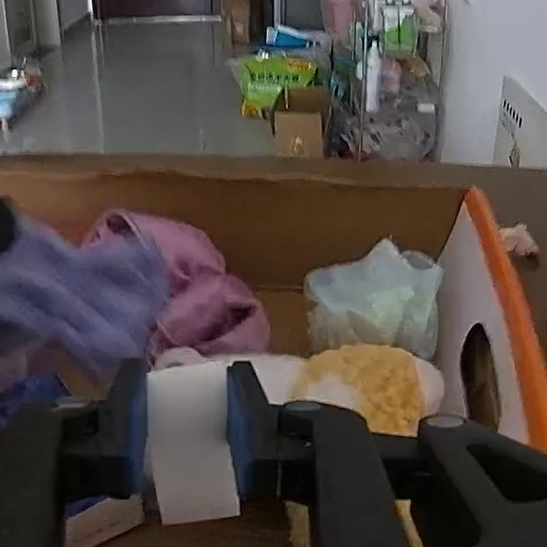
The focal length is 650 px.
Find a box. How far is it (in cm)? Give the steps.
Pixel: (304, 109)
Opposite edges: (272, 120), (329, 123)
Apparent span = √((329 − 272)² + (123 − 120)²) = 57 px
Physical span ≈ 18.0 cm
Distance from the camera = focal length × physical span ÷ apparent span = 650 × 18.0 ÷ 57 = 205.3 cm
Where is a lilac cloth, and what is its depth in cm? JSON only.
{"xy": [211, 315], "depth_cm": 26.4}
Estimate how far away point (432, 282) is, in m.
0.269
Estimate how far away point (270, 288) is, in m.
0.347
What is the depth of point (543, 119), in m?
1.067
